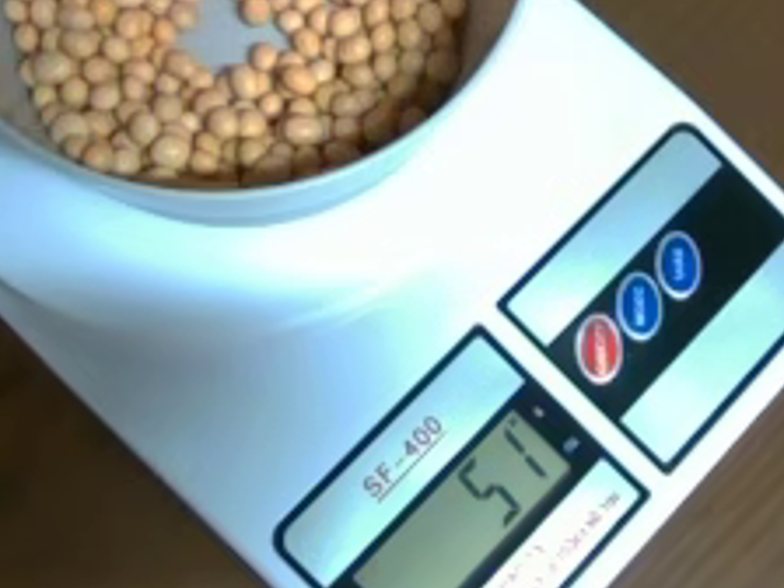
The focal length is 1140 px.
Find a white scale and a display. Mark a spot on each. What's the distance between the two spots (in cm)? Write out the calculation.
White scale: pixel (439, 376), depth ≈ 25.7 cm
Display: pixel (484, 502), depth ≈ 25.3 cm
Gap across the image ≈ 3.0 cm
Depth gap = 25.7 - 25.3 = 0.4 cm
Distance = √(gap across the image² + depth gap²) = √(3.0² + 0.4²) = 3.0 cm
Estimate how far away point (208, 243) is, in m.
0.237
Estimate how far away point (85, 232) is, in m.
0.230
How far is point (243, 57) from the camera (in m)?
0.243
